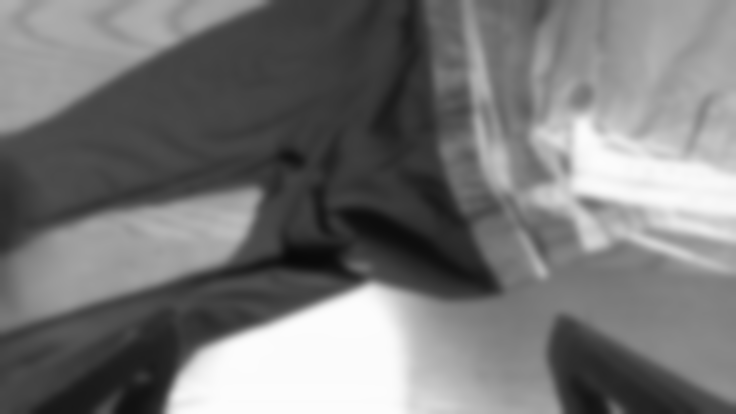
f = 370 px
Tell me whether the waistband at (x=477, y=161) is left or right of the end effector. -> Right
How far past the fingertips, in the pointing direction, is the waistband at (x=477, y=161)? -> Approx. 283 millimetres
